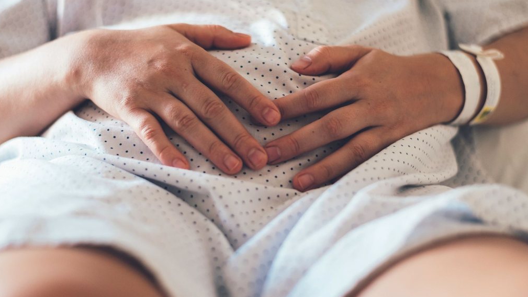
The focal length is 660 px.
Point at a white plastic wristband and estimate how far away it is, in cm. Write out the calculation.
Pixel: (489, 77)
Edge pixels: (480, 46), (487, 117)
Apparent size = √((487 − 480)² + (117 − 46)²) = 71 px
Actual size ≈ 5.8 cm
Depth = focal length × actual size / apparent size = 660 × 5.8 / 71 = 53.9 cm
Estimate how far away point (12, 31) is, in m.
0.55
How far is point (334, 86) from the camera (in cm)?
46.2
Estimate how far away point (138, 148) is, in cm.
45.1
